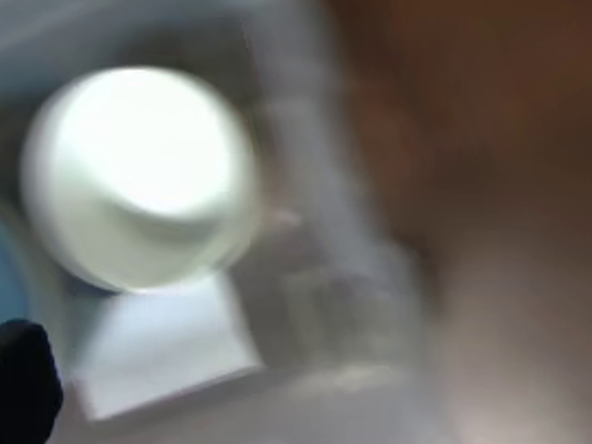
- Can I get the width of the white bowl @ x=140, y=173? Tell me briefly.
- It's about 5.0 inches across.
